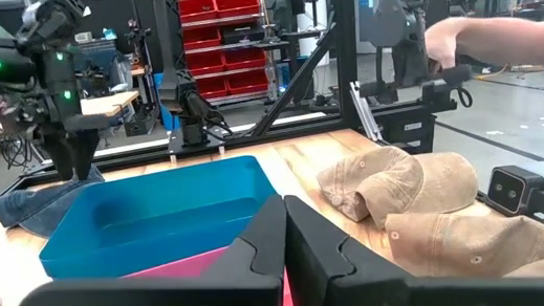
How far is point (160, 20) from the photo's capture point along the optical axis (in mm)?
648

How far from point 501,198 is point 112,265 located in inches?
17.19

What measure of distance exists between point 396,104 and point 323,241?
2.859 feet

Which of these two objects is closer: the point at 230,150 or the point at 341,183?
the point at 341,183

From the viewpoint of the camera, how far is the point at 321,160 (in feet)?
2.094

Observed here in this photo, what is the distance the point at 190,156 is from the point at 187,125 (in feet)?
0.228

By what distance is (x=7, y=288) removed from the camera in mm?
378

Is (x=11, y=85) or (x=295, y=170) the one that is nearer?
(x=11, y=85)

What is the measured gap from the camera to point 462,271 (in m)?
0.306

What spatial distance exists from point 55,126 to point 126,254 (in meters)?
0.285

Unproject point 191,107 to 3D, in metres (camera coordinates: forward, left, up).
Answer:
(0.703, 0.170, 0.095)

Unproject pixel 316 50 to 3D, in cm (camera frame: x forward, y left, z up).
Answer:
(75.1, -9.5, 22.4)

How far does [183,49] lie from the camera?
0.684 m

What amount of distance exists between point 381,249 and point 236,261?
13.53 inches

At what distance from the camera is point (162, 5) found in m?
0.638

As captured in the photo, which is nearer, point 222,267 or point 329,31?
point 222,267

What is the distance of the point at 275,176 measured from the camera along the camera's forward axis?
59.4cm

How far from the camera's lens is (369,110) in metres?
0.747

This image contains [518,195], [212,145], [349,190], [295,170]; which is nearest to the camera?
[518,195]

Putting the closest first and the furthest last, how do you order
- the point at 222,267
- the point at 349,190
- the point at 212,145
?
the point at 222,267
the point at 349,190
the point at 212,145

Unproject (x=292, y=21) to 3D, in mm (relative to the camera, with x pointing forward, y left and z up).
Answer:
(3808, -228, 1469)

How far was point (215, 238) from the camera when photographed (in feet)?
1.094

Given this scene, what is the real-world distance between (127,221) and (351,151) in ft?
1.385
